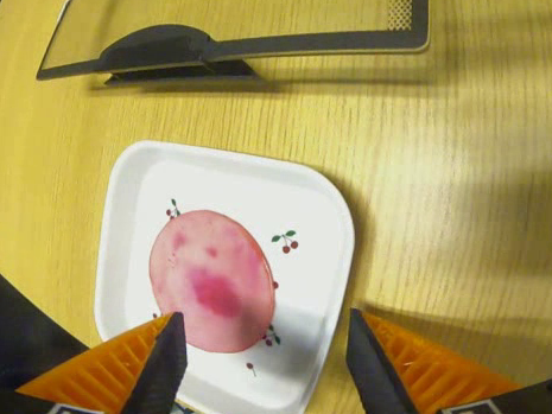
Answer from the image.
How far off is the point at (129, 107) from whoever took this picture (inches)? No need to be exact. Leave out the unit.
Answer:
9
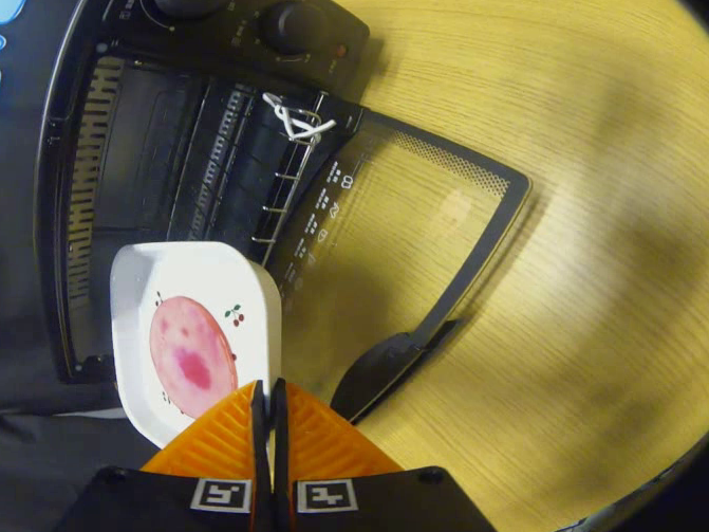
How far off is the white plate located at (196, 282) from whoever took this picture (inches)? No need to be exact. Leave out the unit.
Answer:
7
